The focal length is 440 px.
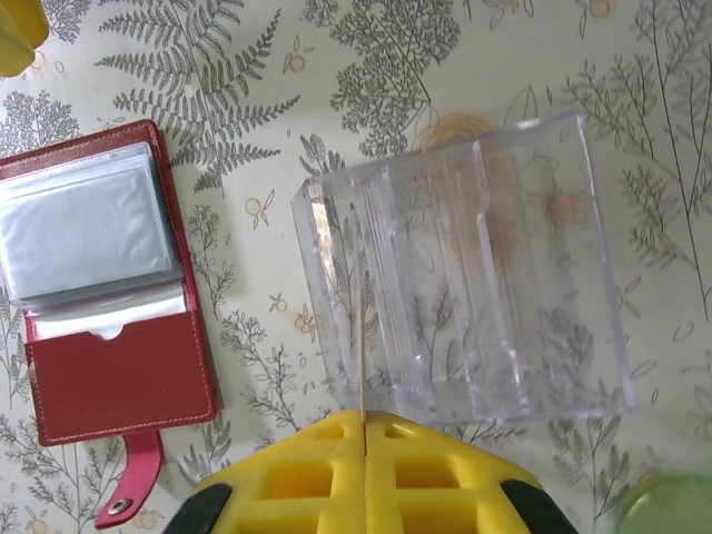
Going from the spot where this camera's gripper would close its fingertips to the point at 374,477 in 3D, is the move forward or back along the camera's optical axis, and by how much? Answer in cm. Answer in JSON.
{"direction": "back", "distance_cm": 2.9}

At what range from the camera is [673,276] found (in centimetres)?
19.6

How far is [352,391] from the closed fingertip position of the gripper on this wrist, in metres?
0.129

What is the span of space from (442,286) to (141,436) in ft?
0.598

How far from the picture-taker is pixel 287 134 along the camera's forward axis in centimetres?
21.6

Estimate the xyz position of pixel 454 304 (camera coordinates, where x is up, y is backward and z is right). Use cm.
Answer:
(-1.8, -20.9, 4.6)

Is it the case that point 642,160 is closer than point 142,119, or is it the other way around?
point 642,160

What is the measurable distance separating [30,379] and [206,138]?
16.5 centimetres

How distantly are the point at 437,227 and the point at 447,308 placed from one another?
0.129 feet

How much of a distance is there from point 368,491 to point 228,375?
0.185m

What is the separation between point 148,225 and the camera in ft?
0.710

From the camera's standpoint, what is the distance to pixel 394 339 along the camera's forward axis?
21.5 centimetres

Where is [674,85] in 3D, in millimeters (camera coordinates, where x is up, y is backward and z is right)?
(81, -191, 140)

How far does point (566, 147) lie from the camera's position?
0.198m

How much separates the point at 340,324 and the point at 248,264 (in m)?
0.057

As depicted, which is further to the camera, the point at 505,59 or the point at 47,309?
the point at 47,309

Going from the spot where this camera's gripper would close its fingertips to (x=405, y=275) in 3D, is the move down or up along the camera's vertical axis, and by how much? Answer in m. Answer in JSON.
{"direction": "up", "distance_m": 0.031}

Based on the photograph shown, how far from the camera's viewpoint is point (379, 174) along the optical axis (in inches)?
8.28

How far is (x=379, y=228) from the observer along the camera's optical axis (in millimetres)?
212

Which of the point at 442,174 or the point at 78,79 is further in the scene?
the point at 78,79

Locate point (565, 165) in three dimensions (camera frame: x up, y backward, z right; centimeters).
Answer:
(4.7, -19.9, 9.5)

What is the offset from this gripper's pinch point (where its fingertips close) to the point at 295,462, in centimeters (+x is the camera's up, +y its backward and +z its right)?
(0.4, 2.3, -1.2)

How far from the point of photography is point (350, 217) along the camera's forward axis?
21.3cm

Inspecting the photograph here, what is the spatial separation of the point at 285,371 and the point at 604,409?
157 mm

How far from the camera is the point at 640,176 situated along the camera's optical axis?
195 mm
